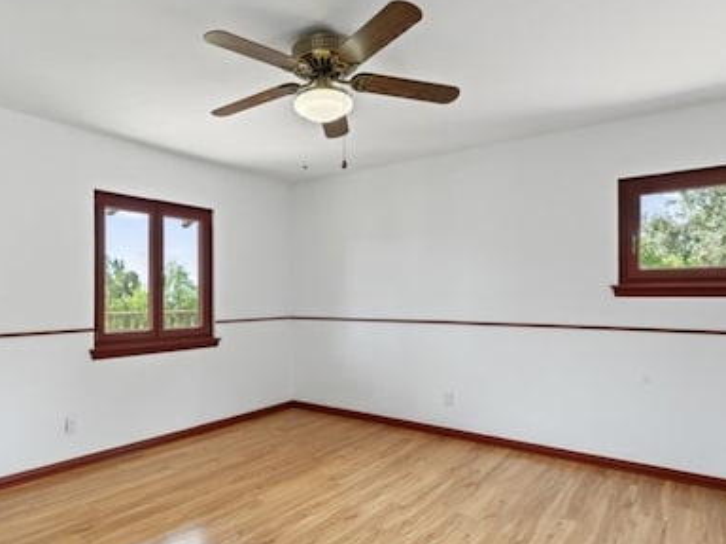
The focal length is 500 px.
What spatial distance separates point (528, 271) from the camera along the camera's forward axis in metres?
4.24

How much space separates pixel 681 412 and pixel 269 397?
3.30 metres

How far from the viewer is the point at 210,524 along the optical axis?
8.25 feet

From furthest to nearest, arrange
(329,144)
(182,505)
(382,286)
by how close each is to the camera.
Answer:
(382,286), (329,144), (182,505)

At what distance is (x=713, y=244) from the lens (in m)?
3.76

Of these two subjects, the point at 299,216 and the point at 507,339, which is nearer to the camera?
the point at 507,339

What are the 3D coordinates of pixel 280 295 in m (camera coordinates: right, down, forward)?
(-0.90, 0.26, 5.30)

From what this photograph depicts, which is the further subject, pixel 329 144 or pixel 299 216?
pixel 299 216

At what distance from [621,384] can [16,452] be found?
13.5ft

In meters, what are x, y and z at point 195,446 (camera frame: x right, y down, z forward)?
(-1.35, 1.41, 3.82)

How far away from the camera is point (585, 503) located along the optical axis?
3.17 meters

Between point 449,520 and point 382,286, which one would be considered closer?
point 449,520

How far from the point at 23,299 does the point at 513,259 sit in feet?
11.9

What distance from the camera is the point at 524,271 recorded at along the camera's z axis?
4.25 metres

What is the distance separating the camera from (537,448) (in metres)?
4.09

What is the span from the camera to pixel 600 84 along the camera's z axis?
326cm

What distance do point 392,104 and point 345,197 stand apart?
1.90 m

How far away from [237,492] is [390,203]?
295cm

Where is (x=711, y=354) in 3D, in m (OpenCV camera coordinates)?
(2.13, 0.53, 3.63)

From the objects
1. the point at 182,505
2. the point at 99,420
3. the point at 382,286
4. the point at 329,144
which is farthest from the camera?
the point at 382,286

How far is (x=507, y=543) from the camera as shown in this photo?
259 centimetres

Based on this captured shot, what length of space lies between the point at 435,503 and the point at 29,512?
233cm

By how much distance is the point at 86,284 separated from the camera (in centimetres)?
337
